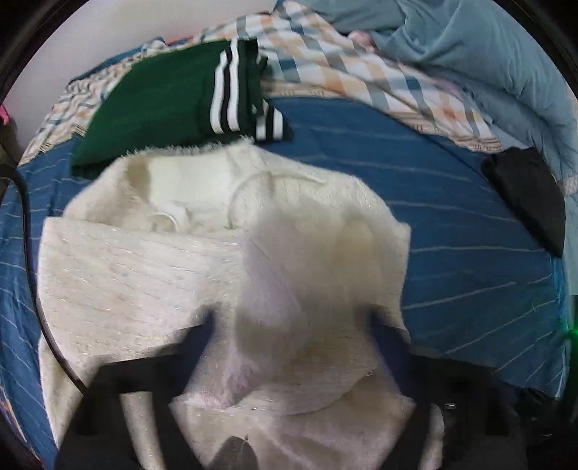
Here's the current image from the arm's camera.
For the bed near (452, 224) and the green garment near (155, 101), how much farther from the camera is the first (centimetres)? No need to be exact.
roughly 7 cm
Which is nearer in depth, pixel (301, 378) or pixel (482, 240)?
pixel (301, 378)
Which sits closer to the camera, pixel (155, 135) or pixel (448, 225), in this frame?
pixel (155, 135)
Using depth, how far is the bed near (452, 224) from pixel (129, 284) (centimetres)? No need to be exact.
roughly 46 cm
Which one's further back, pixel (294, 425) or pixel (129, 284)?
pixel (129, 284)
